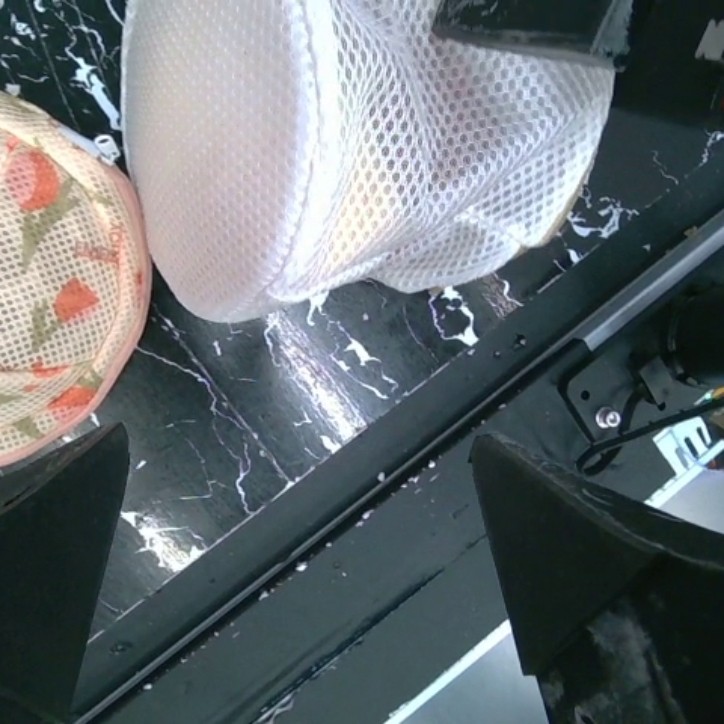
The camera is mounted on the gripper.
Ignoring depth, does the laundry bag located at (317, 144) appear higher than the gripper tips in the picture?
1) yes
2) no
1
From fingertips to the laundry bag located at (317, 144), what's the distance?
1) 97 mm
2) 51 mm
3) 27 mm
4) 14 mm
1
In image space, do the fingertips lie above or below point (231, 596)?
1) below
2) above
2
